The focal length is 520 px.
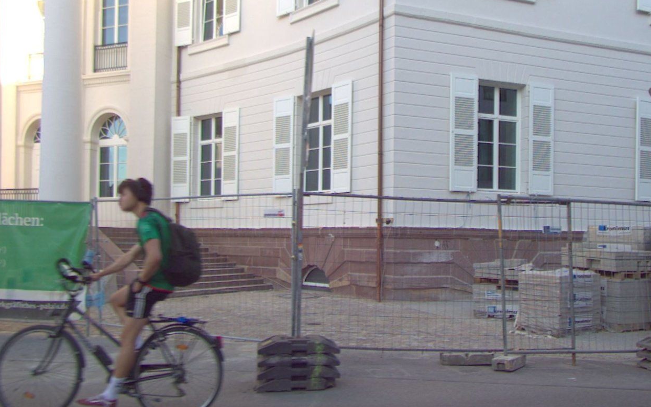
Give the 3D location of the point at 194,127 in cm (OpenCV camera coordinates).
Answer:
(-433, -242, 1762)

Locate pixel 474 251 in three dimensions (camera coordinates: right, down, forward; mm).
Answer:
(3670, 1125, 12470)

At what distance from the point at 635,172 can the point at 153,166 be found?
47.6 feet

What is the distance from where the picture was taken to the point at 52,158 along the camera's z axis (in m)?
13.9

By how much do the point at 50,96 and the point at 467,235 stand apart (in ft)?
37.0

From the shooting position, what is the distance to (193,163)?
17.5 meters

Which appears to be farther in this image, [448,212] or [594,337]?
[448,212]

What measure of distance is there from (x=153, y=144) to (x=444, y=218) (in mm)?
10065

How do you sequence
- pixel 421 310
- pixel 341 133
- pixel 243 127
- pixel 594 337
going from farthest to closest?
pixel 243 127 > pixel 341 133 > pixel 421 310 > pixel 594 337

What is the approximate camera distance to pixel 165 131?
17.9 m

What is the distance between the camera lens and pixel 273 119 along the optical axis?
1496 centimetres

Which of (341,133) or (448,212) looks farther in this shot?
(341,133)

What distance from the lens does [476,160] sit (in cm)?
1291

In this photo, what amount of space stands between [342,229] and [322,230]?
0.72m

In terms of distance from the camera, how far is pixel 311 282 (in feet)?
46.8

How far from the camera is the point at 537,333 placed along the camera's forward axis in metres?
7.90

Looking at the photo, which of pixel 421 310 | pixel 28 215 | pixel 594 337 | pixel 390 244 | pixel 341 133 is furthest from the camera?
pixel 341 133

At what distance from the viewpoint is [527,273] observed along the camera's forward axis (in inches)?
328

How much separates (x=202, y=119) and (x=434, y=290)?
10184 millimetres

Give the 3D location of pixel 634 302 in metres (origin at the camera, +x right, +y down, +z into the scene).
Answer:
(5.26, 1.61, 8.42)

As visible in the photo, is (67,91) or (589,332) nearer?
(589,332)

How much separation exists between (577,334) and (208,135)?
42.2 feet

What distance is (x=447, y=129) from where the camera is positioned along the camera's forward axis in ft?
40.5
